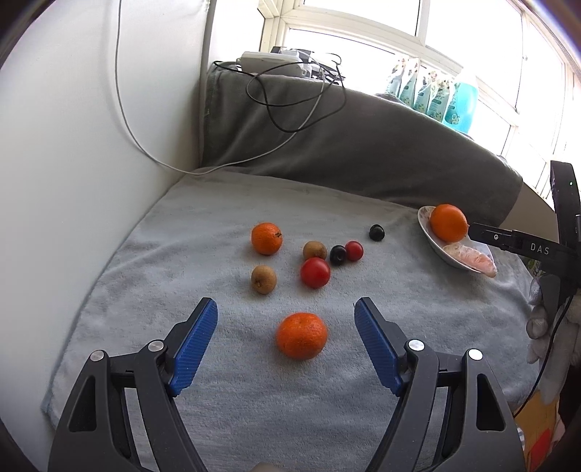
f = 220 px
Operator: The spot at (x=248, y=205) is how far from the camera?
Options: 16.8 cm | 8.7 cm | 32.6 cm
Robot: 32.6 cm
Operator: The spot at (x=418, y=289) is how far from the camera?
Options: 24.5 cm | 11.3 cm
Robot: 24.5 cm
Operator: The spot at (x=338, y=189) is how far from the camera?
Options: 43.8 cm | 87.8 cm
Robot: 43.8 cm
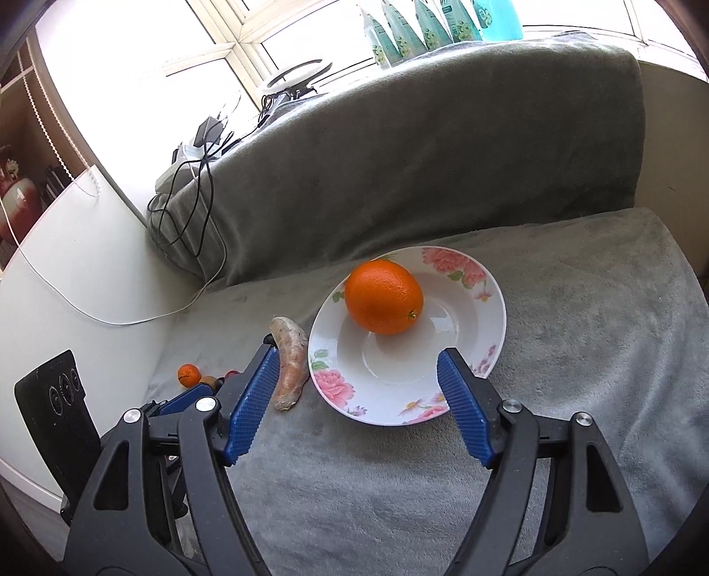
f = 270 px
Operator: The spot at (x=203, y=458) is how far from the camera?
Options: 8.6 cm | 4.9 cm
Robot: 4.9 cm
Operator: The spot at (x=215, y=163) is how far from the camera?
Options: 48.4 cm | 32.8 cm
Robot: 32.8 cm
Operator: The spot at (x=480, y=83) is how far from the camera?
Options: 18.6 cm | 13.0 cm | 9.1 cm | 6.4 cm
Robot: 18.6 cm
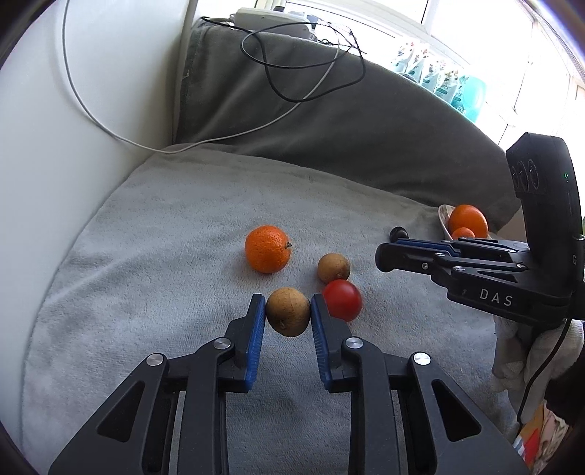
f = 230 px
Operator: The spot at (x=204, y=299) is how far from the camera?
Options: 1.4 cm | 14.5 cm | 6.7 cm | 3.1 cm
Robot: 14.5 cm
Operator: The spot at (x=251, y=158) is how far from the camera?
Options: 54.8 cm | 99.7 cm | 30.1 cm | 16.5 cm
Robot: 30.1 cm
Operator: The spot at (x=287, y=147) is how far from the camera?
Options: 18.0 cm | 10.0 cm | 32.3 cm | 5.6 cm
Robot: 32.3 cm
